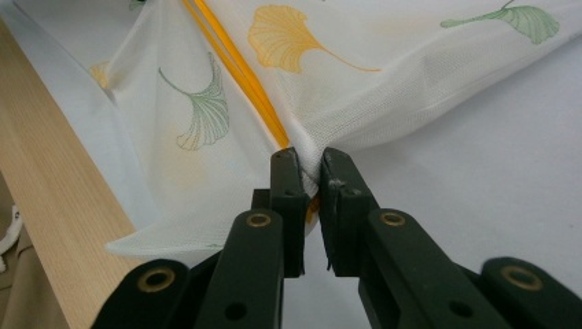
Input: Tell me the distance from the camera to point (173, 76).
Output: 202mm
Input: how about point (95, 50), is it farther than 100mm from the camera
Write 1 for yes and 0 for no.
Output: 1
Input: Of point (30, 43) and point (442, 232), which lies nearer to the camera?
Output: Point (442, 232)
Input: From this vantage point, how far off is point (260, 95)?
Output: 143mm
Input: Measure point (570, 106) to point (30, 43), straight line.
Output: 406mm
Input: How far does the camera sit from point (62, 113)?
Output: 239mm
